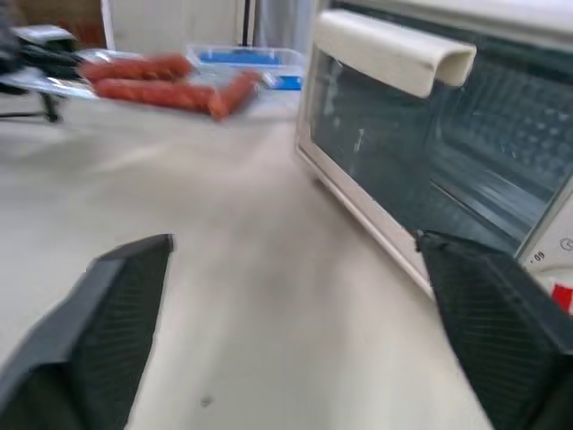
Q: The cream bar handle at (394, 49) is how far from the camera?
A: 8.5 in
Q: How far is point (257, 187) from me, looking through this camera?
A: 15.7 in
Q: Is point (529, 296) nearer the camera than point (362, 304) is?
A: yes
